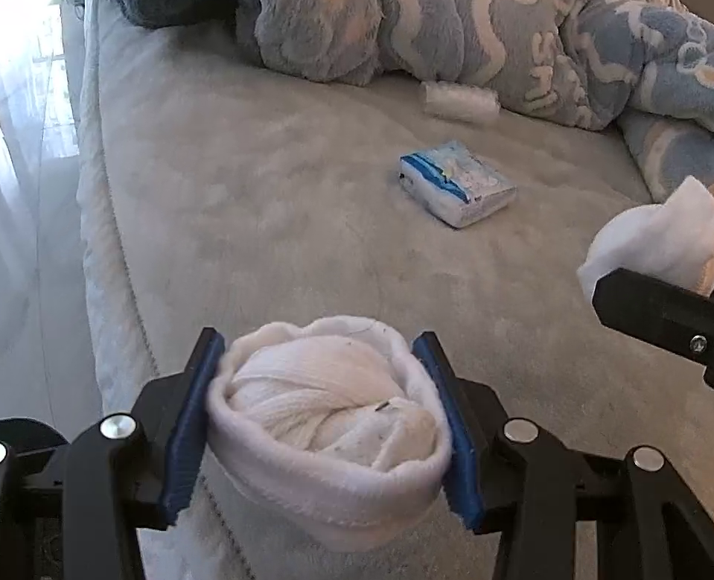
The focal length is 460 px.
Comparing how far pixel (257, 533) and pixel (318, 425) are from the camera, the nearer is pixel (318, 425).
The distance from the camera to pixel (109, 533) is 5.2 cm.
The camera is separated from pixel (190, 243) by 20.3 cm.
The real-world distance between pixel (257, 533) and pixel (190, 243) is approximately 13.1 cm.
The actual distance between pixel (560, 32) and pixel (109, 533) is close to 57.5 cm.
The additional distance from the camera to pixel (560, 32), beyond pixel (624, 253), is 31.5 cm.
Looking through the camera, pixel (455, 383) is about 9.8 cm away.
